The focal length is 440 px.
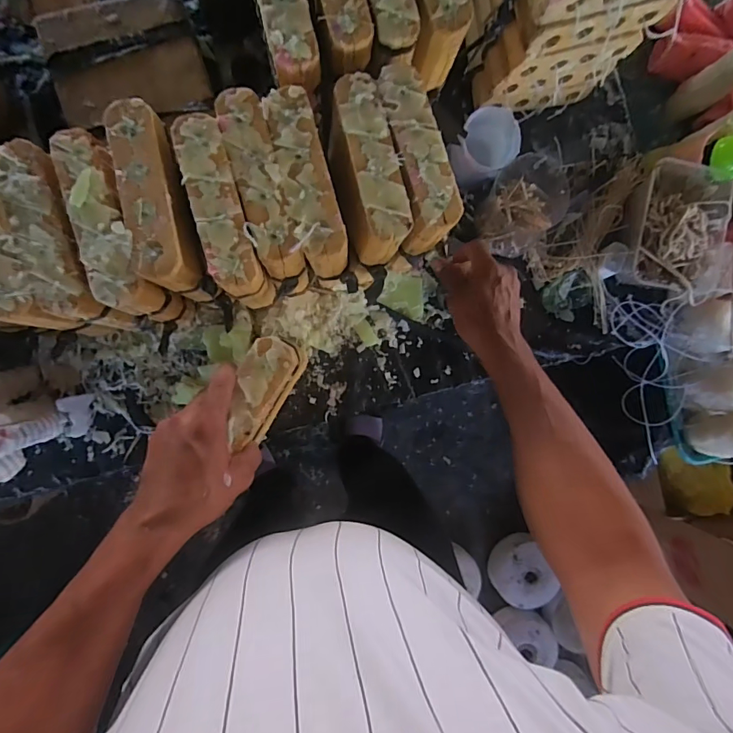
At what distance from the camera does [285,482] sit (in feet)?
4.62

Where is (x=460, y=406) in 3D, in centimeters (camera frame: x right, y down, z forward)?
(30.9, 13.3, 146.3)

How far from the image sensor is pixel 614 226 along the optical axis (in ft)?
2.22

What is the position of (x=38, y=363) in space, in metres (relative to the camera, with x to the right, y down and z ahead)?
(-0.444, -0.004, 0.592)

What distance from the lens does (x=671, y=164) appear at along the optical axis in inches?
24.40

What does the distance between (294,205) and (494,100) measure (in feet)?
1.26

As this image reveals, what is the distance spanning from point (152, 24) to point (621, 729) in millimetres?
802

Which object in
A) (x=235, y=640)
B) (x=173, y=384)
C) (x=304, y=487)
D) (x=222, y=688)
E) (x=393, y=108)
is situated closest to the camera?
(x=222, y=688)

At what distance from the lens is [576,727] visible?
0.19 metres

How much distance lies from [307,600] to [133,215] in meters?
0.36

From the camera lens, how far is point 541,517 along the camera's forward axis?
1.397 ft

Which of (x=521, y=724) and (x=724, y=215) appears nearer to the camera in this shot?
(x=521, y=724)

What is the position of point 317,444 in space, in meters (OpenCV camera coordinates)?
(-0.161, 0.253, 1.425)

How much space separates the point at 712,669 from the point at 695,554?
1.22m

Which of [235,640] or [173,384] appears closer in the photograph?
[235,640]

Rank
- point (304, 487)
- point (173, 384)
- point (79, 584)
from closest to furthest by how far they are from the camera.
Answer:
point (79, 584)
point (173, 384)
point (304, 487)

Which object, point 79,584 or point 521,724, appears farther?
point 79,584

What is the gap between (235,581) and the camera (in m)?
0.32

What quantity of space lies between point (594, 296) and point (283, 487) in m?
1.07

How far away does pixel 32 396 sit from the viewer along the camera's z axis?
602 mm

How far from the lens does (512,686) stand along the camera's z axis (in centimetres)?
21.0

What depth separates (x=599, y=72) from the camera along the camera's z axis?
59.7 centimetres

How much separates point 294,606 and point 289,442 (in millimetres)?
1165
